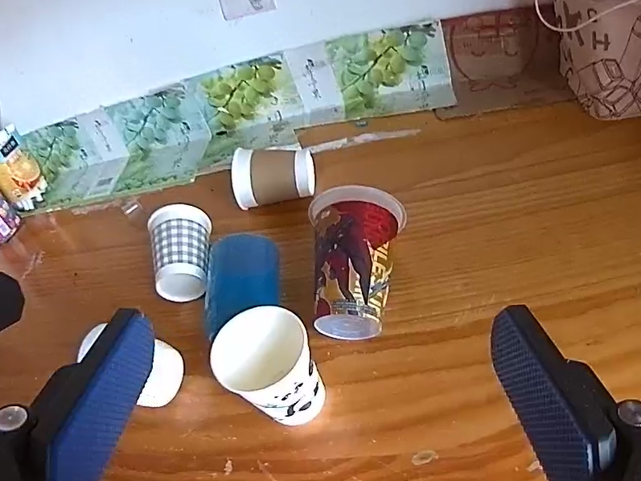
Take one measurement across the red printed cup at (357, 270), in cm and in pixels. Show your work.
Real span ≈ 13.1 cm
Edges: (357, 186), (357, 339)
Span in pixels = 339 − 186 = 153 px
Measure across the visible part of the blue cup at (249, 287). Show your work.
Real span ≈ 6.7 cm
Edges: (206, 289), (279, 286)
Span in pixels = √((279 − 206)² + (289 − 286)²) = 73 px
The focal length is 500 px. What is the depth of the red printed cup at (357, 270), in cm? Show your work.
Depth = focal length × real span / span in pixels = 500 × 13.1 / 153 = 42.8 cm
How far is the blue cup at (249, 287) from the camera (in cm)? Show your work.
Depth = focal length × real span / span in pixels = 500 × 6.7 / 73 = 45.9 cm
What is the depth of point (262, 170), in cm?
54.8
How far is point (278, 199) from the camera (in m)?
0.57
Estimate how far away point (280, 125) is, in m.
0.72
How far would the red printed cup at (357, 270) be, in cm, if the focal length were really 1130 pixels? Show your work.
Depth = focal length × real span / span in pixels = 1130 × 13.1 / 153 = 96.8 cm
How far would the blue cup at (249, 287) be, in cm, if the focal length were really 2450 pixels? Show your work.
Depth = focal length × real span / span in pixels = 2450 × 6.7 / 73 = 224.9 cm
